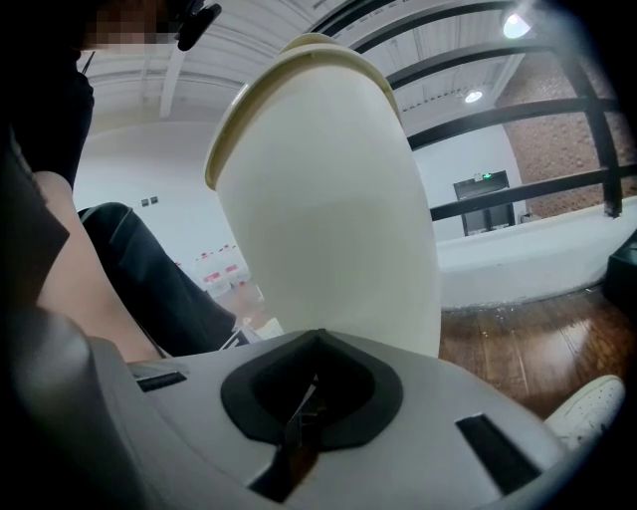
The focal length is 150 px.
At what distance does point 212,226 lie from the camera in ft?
6.210

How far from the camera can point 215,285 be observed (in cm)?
171.5

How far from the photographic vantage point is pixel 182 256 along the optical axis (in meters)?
1.560

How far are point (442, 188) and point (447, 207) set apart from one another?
207.97 inches

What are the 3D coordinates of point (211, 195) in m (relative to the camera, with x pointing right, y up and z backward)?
(-1.642, 0.887, -1.950)

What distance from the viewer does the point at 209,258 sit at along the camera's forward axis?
69.47 inches

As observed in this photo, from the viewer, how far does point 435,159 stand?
11.476 ft

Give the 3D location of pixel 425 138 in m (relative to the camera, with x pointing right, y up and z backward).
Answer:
(0.269, 0.286, -0.274)

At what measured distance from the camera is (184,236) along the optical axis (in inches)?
63.89

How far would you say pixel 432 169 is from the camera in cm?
364.1

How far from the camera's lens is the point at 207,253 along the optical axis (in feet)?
5.805

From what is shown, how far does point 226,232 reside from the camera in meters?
2.010

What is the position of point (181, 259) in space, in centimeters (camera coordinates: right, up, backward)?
(-176.0, -8.0, -154.5)
